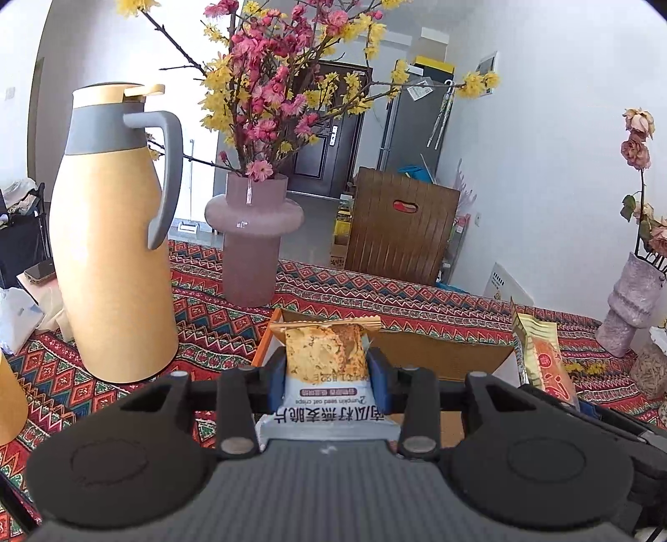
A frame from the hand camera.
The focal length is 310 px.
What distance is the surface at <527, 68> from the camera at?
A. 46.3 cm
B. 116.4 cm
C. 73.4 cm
B. 116.4 cm

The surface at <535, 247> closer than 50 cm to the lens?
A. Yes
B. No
B. No

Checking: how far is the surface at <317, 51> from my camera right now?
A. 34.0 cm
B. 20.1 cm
A. 34.0 cm

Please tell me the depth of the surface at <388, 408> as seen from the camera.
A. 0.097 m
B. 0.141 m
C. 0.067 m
A. 0.097 m

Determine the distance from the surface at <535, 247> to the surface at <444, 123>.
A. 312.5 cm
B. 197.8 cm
B. 197.8 cm

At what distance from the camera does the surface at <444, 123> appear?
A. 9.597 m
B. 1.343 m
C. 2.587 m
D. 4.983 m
C. 2.587 m

